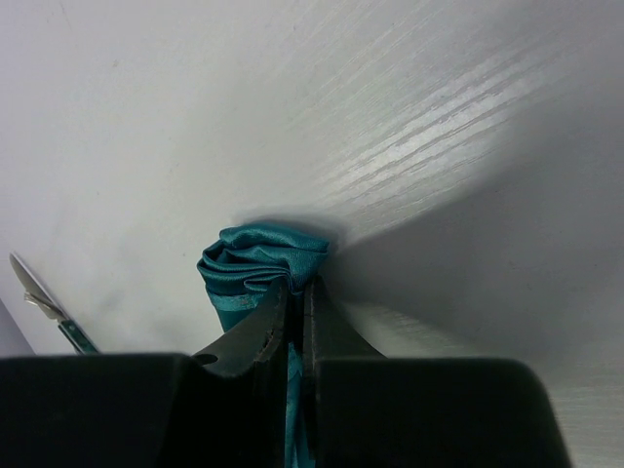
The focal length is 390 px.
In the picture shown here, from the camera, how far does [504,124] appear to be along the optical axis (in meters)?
0.095

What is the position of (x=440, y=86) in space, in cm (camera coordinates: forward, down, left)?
(10.0, -3.9, -3.3)

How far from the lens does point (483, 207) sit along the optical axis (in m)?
0.106

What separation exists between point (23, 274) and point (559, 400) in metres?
0.509

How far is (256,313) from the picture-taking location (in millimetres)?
105

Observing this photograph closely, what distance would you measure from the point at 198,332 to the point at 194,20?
6.71 inches

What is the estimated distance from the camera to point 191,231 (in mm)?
198

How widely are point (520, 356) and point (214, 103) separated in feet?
0.459

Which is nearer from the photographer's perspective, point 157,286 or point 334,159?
point 334,159

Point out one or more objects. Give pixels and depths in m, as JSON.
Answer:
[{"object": "napkin", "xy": [258, 258], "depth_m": 0.153}, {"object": "utensil", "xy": [40, 292], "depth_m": 0.423}]

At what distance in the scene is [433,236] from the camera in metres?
0.118

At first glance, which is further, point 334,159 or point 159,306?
point 159,306

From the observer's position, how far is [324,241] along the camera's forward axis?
14.0cm

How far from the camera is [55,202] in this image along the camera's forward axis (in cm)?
29.9

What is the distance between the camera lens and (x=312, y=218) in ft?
0.474

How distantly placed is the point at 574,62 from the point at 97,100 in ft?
0.700

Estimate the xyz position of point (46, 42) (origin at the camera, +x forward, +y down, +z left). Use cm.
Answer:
(21.3, -10.9, 15.0)
